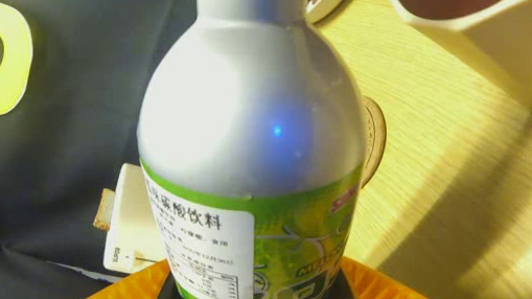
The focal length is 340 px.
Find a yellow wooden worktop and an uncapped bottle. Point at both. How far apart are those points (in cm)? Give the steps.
Yellow wooden worktop: at (518, 207), depth ~ 14.5 cm
Uncapped bottle: at (253, 134), depth ~ 7.0 cm
Offset in the image plane ~ 15.4 cm
Depth offset = 14.5 - 7.0 = 7.5 cm
Total distance = sqrt(offset in the image plane**2 + depth offset**2) = sqrt(15.4**2 + 7.5**2) = 17.1 cm
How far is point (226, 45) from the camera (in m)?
0.074
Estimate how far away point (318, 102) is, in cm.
7.4
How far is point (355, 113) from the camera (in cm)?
8.2
